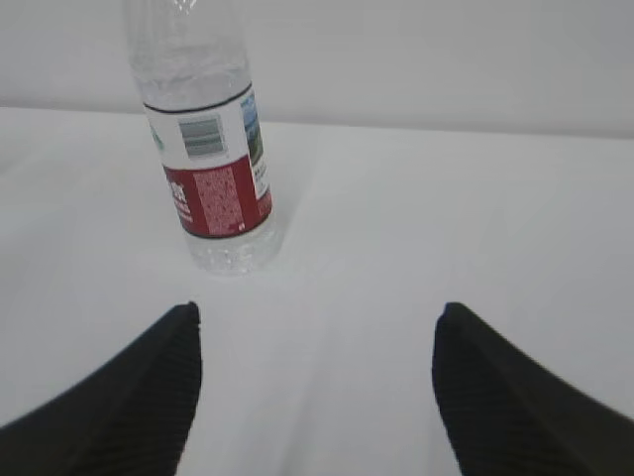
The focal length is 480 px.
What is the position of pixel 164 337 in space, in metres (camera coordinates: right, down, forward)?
(-0.030, 0.023, 0.096)

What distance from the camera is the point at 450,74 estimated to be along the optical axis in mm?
456

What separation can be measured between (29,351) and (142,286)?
0.241 ft

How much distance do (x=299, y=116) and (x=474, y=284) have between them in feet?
0.97

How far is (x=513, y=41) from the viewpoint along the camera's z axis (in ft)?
1.39

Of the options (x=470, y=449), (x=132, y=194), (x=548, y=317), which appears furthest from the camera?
(x=132, y=194)

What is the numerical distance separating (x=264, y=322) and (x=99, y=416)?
0.22 metres

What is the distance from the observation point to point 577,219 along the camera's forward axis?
34.2 cm

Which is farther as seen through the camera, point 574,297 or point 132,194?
point 132,194

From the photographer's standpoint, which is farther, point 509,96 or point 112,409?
point 509,96

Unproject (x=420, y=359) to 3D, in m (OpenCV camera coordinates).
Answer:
(0.054, 0.074, 0.260)

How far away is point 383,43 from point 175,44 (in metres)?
0.26

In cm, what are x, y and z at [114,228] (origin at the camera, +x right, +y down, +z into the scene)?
(-16.2, 0.7, 38.7)

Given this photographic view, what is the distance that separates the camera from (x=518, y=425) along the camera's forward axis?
0.08 m

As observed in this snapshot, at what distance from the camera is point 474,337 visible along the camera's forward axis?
9.7 cm

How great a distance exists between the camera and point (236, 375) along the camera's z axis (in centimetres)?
26.4

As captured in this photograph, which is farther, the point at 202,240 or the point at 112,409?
the point at 202,240

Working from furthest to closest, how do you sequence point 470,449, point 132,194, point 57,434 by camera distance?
1. point 132,194
2. point 470,449
3. point 57,434

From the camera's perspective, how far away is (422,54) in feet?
1.48

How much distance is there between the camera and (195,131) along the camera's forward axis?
0.26 metres

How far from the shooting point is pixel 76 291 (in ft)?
1.09

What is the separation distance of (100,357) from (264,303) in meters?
0.10

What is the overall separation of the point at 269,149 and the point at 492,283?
0.831 feet
